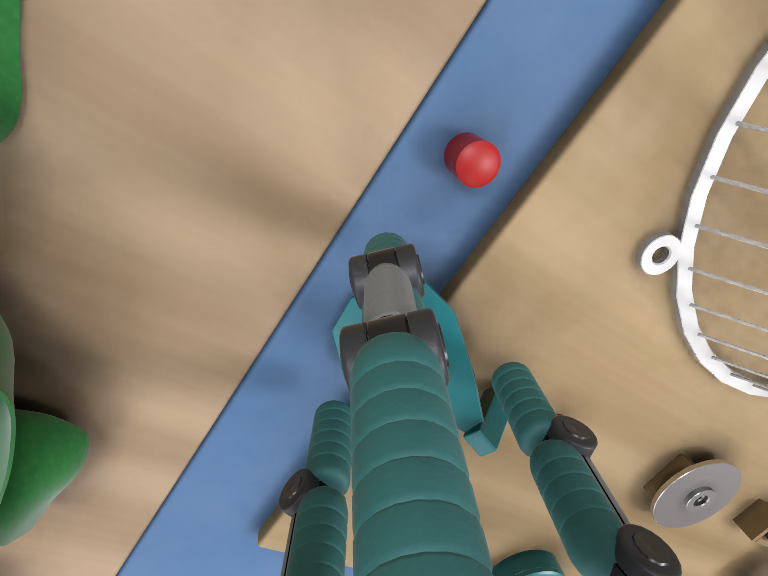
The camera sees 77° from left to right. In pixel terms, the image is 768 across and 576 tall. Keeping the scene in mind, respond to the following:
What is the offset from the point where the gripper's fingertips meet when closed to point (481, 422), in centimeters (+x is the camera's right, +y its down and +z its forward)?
(2.9, 2.5, 2.1)

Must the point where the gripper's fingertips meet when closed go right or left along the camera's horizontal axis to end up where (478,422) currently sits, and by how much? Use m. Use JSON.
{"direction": "right", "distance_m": 0.028}

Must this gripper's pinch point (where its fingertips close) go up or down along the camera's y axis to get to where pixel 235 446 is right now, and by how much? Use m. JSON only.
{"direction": "down", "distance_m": 0.044}

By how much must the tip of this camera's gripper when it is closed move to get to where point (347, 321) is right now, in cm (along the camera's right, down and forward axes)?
(-2.6, -1.6, 2.3)

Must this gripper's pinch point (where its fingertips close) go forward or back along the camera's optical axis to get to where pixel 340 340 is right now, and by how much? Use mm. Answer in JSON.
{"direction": "back", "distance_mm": 87}

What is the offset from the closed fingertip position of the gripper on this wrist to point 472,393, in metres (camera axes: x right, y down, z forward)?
(0.025, 0.012, 0.019)

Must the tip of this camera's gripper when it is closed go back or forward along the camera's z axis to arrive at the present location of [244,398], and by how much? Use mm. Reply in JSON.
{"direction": "forward", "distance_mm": 37}

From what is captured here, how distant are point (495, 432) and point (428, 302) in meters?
0.061

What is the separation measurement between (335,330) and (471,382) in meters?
0.059

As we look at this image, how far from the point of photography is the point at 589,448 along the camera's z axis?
14.6 centimetres

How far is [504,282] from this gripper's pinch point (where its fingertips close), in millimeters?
54

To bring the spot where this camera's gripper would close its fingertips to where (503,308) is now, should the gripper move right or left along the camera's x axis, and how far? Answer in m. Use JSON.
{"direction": "right", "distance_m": 0.039}

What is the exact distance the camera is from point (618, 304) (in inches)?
8.30

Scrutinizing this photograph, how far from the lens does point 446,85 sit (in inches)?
6.43

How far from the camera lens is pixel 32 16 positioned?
13.4 centimetres

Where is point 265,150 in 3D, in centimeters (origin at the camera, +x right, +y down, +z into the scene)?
(-4.0, -4.6, 16.3)

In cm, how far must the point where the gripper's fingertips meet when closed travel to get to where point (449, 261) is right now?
4.9

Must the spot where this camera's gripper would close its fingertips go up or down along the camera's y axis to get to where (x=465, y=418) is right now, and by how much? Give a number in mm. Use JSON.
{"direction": "down", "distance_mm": 23}

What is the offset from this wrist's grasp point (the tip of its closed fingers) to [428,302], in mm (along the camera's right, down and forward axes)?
(6, -24, 14)
